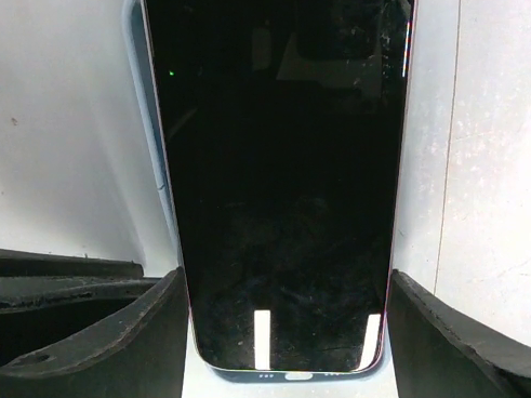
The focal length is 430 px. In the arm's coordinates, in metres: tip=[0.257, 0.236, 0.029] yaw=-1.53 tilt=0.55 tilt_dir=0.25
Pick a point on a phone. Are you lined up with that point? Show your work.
Phone: at (280, 69)
Where the gripper would land: (290, 278)
Error right in the image: about 0.000 m
Error up in the image: about 0.067 m
Image right, in the arm's axes = (cos(yaw), sin(yaw)) = (cos(-1.53), sin(-1.53)) = (0.041, -0.999)
Image up, in the arm's axes = (-sin(yaw), cos(yaw)) = (0.999, 0.041)
Move = error right * image right + error up * image up = 0.000 * (0.041, -0.999) + 0.067 * (0.999, 0.041) = (0.067, 0.003) m
Goal = tip + move = (0.257, 0.236) + (0.067, 0.003) = (0.324, 0.239) m
Distance to move = sqrt(0.067^2 + 0.003^2) = 0.067 m
Lined up (within 0.02 m)? 0.067 >= 0.02, so no
